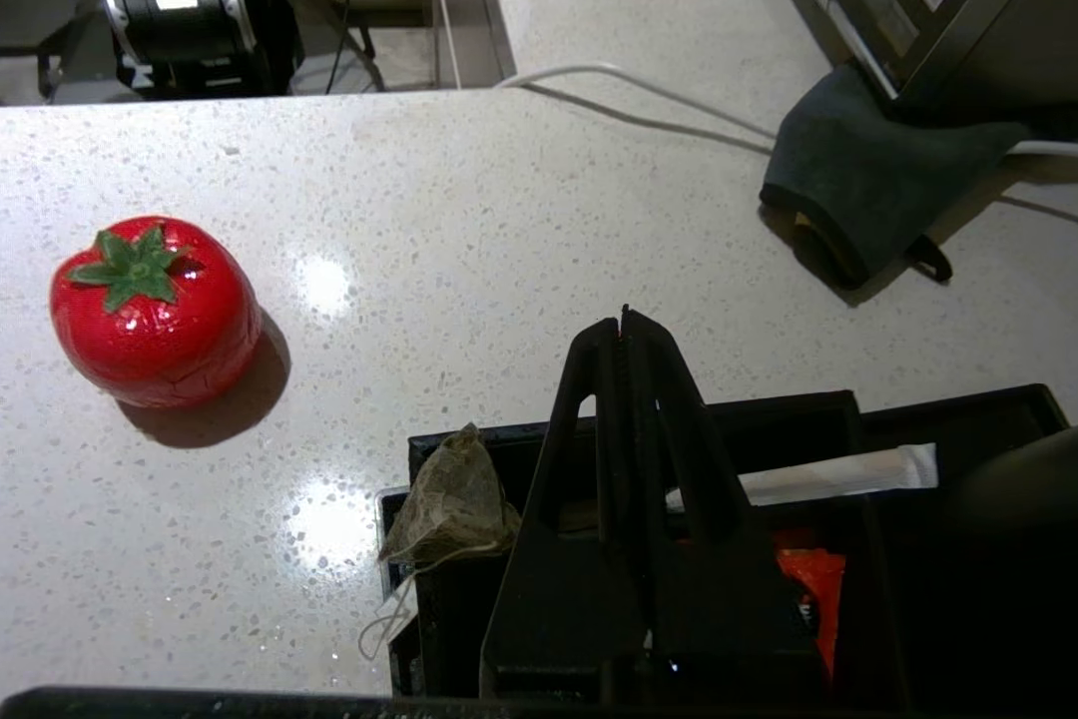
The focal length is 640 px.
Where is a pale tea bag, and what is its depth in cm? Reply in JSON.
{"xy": [451, 494], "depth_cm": 18.6}
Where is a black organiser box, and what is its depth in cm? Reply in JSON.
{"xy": [825, 419], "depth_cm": 24.0}
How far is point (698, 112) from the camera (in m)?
0.430
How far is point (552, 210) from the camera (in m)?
0.377
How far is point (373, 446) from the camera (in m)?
0.300
